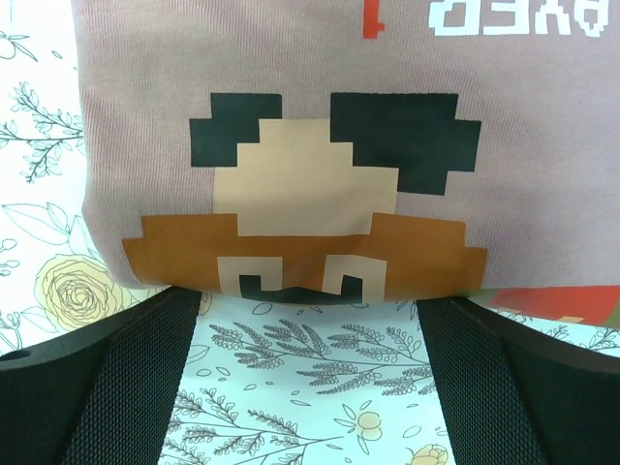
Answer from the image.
Prompt: So how far away from us is the point at (x=424, y=386) in this picture in cm? Digits only.
Response: 16.9

Prompt: How far is the point at (x=159, y=145) from the point at (x=424, y=386) in cm? Digits only.
Response: 14.6

Prompt: Report the depth value at the point at (x=159, y=145). Answer in cm. Digits only.
Response: 11.2

Prompt: What's the range from the camera to the point at (x=277, y=38) in cm? Digits only.
Response: 10.4

